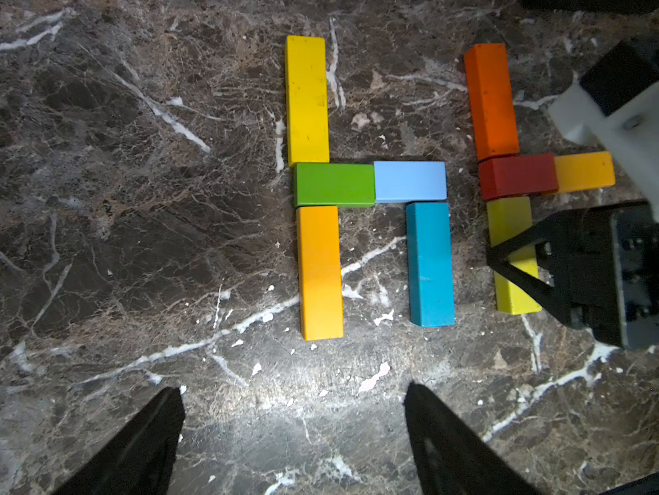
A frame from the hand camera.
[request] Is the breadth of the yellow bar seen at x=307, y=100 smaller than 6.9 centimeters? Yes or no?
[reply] yes
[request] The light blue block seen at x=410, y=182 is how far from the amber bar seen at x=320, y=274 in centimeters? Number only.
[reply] 9.8
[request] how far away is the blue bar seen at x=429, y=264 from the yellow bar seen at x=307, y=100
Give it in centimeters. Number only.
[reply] 15.0
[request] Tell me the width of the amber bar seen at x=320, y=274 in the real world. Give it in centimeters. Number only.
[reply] 3.1
